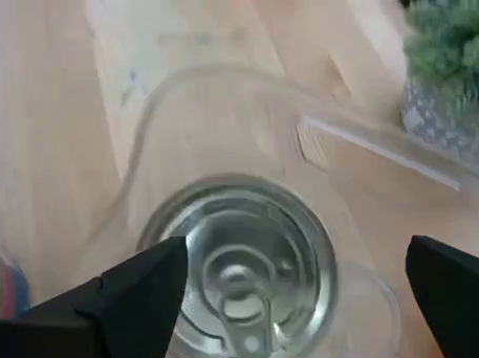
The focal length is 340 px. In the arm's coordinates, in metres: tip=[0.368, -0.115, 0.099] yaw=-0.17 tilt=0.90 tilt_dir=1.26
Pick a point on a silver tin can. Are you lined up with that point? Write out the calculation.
Silver tin can: at (240, 277)
Where the gripper would land if it went straight down: (252, 306)
Offset right in the image ≈ -0.007 m
Offset up in the image ≈ 0.015 m
Image right, in the arm's axes = (cos(yaw), sin(yaw)) = (cos(-0.17), sin(-0.17)) = (0.986, -0.169)
Image up, in the arm's axes = (-sin(yaw), cos(yaw)) = (0.169, 0.986)
Move = offset right * image right + offset up * image up = -0.007 * (0.986, -0.169) + 0.015 * (0.169, 0.986) = (-0.004, 0.016) m
Goal = tip + move = (0.368, -0.115) + (-0.004, 0.016) = (0.364, -0.099) m
Length of the move = sqrt((-0.004)^2 + 0.016^2) = 0.016 m
Lined up (within 0.02 m)? 0.016 < 0.02, so yes
